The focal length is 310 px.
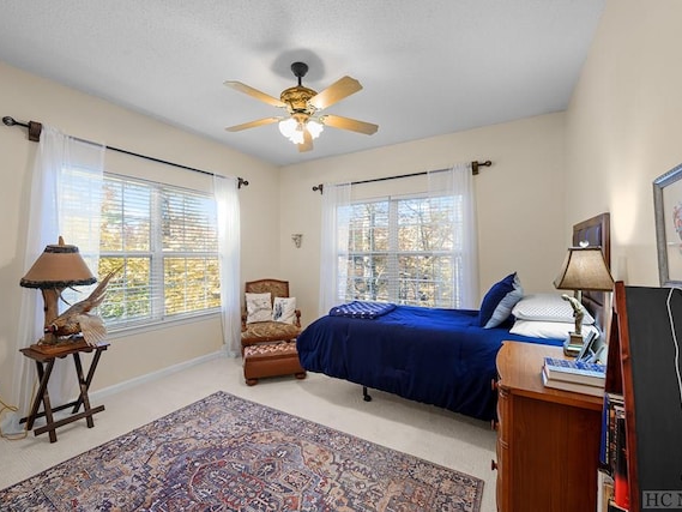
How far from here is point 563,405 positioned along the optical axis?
1.15 m

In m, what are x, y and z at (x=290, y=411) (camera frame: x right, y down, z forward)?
(-0.43, 1.32, 2.67)

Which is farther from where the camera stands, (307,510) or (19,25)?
(19,25)

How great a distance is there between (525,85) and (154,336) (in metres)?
4.33

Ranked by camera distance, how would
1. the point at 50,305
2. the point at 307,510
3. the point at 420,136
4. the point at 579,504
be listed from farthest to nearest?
the point at 420,136, the point at 50,305, the point at 307,510, the point at 579,504

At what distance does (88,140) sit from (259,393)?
9.20ft

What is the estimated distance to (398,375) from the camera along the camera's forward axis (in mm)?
2487

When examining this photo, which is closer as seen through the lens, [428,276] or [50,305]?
[50,305]

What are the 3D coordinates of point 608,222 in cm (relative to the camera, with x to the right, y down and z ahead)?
(159, -20, 189)

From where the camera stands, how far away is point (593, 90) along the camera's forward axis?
2136mm

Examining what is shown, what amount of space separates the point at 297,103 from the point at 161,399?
2843 mm

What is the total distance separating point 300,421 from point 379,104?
9.53 ft

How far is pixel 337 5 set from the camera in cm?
182

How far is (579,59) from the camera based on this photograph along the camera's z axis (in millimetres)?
2341

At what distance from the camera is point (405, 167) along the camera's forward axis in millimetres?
4016

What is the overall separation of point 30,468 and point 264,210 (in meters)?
3.53

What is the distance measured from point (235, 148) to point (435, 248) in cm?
293

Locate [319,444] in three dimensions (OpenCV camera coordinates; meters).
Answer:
(-0.15, 1.32, 2.21)

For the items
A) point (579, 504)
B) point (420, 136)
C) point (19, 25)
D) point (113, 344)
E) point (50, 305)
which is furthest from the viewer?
point (420, 136)

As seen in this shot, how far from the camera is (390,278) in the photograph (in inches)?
163

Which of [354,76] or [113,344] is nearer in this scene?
[354,76]

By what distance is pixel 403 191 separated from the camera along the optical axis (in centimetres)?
403

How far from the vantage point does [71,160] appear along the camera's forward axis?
2665mm
